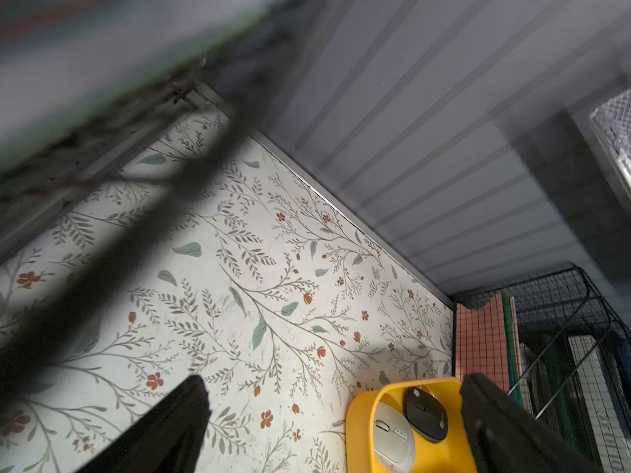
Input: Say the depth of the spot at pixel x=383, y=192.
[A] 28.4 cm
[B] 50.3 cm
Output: [B]
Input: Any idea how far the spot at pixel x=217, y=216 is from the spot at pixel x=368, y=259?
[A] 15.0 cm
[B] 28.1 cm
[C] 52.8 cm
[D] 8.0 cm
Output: [B]
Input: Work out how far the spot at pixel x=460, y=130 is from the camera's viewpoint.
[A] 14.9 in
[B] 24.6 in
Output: [A]
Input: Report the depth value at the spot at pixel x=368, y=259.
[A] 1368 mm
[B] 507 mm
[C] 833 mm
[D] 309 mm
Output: [B]
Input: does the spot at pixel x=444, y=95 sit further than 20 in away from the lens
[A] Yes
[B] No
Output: [B]
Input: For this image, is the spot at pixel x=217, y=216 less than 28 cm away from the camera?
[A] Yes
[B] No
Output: [B]
